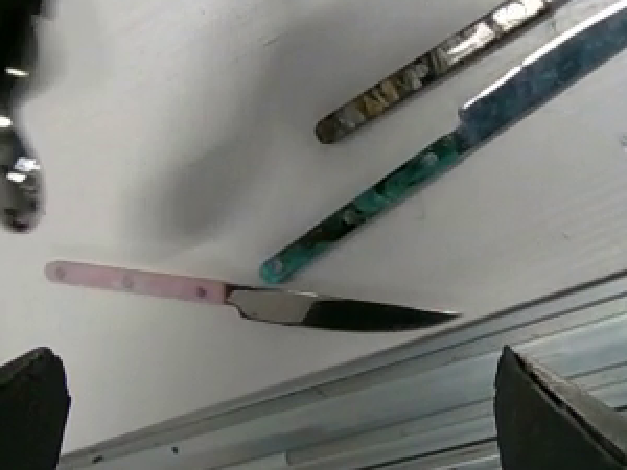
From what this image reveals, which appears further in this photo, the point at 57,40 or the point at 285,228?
the point at 57,40

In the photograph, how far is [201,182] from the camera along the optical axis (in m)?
0.418

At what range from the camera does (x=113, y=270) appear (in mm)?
448

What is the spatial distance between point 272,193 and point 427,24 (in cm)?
10.8

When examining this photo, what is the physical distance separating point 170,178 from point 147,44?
0.068 meters

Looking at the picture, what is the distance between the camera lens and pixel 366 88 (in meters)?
0.376

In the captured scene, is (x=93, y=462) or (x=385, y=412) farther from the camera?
(x=93, y=462)

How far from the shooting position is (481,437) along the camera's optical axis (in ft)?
1.272

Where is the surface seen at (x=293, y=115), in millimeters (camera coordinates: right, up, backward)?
(-10, 56, -393)

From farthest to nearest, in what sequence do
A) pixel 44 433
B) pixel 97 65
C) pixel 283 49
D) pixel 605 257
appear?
pixel 97 65, pixel 283 49, pixel 605 257, pixel 44 433

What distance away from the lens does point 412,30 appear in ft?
1.194

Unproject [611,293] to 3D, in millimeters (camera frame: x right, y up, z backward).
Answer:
(128, -25, -349)

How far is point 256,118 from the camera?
1.315ft

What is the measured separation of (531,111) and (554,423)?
10.07 inches

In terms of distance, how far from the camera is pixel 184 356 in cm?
43.8

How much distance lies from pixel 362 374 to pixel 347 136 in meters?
0.117

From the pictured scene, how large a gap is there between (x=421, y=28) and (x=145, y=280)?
0.196 meters

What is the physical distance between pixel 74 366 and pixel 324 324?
0.164m

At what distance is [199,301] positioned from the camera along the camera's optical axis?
1.408ft

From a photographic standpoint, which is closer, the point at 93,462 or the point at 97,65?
the point at 97,65

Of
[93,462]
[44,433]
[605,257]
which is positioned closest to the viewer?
[44,433]

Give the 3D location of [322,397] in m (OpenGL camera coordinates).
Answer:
(0.005, -0.084, -0.417)

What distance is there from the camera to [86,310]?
46.1cm
